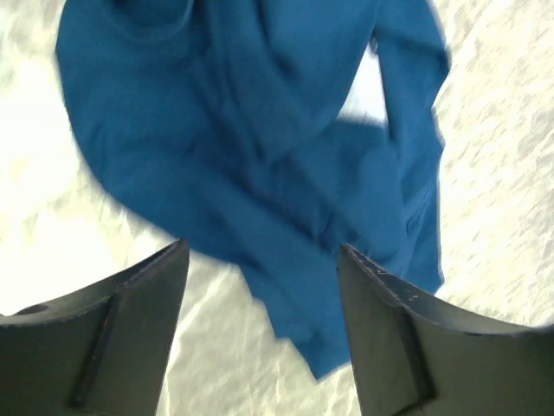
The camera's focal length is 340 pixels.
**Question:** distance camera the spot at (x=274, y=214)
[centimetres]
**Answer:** I'd say 24.9 centimeters.

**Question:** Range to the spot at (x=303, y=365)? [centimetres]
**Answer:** It's roughly 33.8 centimeters from the lens.

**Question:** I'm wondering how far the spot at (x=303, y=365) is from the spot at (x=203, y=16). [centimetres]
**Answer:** The distance is about 31.3 centimeters.

